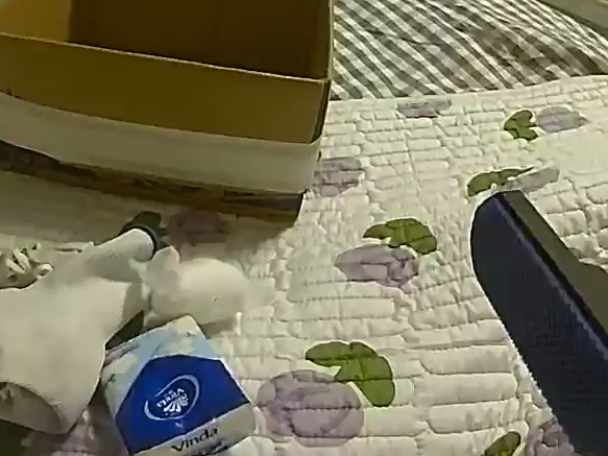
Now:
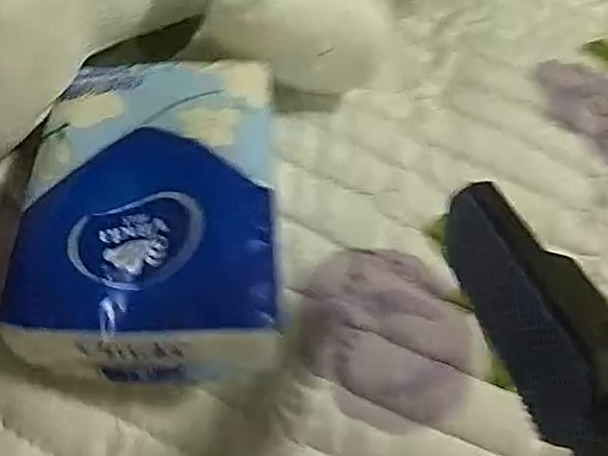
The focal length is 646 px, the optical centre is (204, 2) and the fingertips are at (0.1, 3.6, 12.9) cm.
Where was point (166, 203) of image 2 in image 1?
[179, 381]
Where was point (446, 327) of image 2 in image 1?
[338, 392]
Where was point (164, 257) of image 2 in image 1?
[189, 401]
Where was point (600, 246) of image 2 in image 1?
[409, 325]
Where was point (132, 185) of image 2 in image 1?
[160, 381]
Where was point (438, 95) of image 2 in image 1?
[286, 297]
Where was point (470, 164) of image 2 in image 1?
[316, 320]
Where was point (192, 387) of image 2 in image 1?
out of view
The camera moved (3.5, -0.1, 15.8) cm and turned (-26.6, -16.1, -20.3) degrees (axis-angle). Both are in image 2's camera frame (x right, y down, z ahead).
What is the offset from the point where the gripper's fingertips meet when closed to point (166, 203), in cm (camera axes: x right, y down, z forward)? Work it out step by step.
In image 1: (179, 381)
Lens distortion: too large to triangulate
Estimated depth ≈ 11.8 cm
Right of the camera = (x − centre x) × depth / focal length = (166 − 204) × 11.8 / 646 = -0.7 cm
Down from the camera = (y − centre y) × depth / focal length = (203 − 2) × 11.8 / 646 = 3.7 cm
From the fingertips = (right, down, depth) − fingertips = (-0.7, 3.7, 11.8) − (0.1, 3.6, 12.9) = (-0.8, 0.1, -1.1) cm
Between the fingers? yes
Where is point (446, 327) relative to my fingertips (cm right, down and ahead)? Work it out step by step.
In image 1: (338, 392)
Lens distortion: too large to triangulate
Estimated depth ≈ 13.1 cm
Right of the camera ≈ 5.7 cm
Down from the camera ≈ 7.7 cm
From the fingertips = (right, down, depth) − fingertips = (5.7, 7.7, 13.1) − (0.1, 3.6, 12.9) = (5.6, 4.1, 0.2) cm
Between the fingers? no
